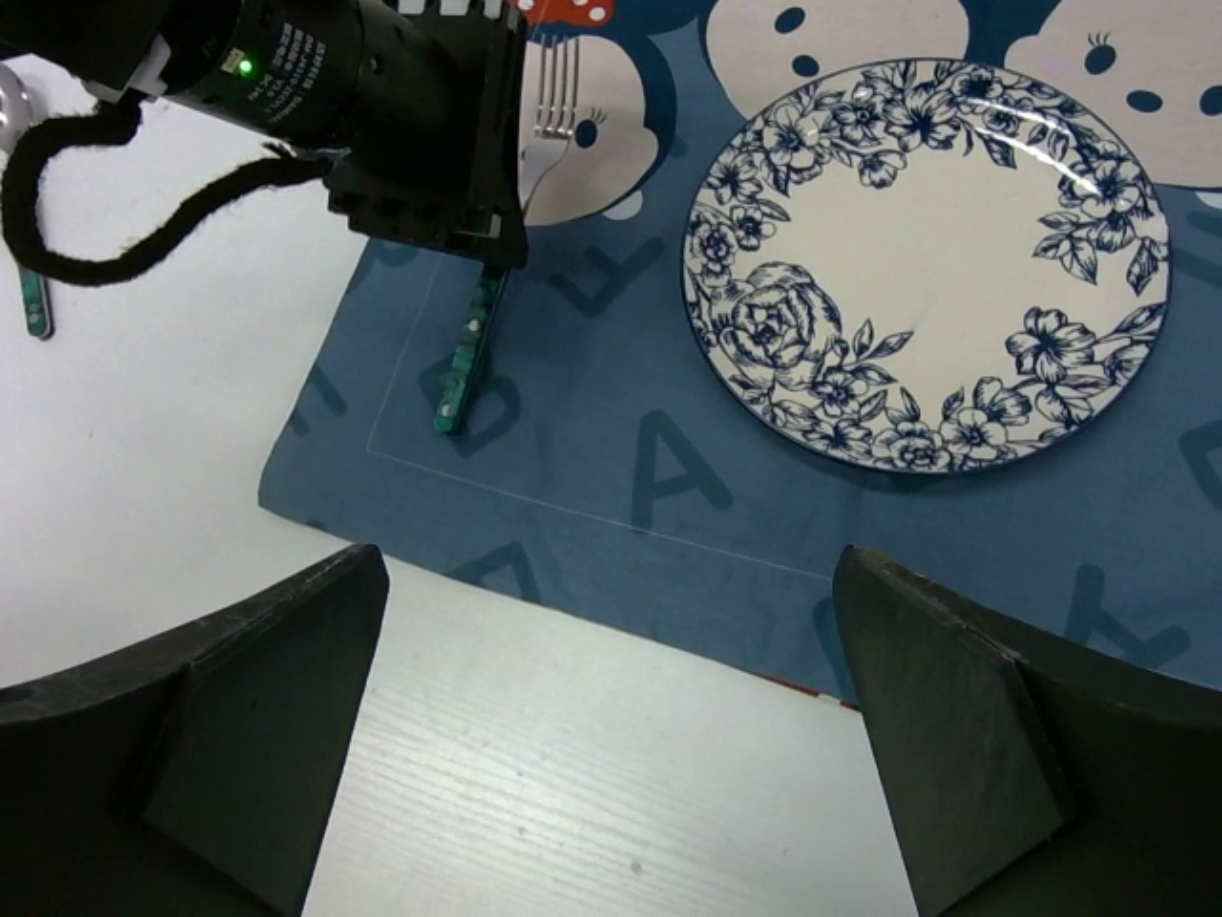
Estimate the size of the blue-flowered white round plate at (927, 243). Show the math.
Physical span ≈ 21.3 cm
Edge pixels: (684, 266), (1167, 266)
Span in the image = 1167 - 684 = 483 px
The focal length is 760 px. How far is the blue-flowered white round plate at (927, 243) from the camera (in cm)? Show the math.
Distance from the camera = focal length * physical span / span in the image = 760 * 21.3 / 483 = 33.5 cm
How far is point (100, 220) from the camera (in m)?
0.478
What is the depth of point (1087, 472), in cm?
32.7
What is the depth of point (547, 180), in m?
0.420
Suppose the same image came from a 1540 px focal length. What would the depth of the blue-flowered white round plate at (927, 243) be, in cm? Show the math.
Distance from the camera = focal length * physical span / span in the image = 1540 * 21.3 / 483 = 67.9 cm
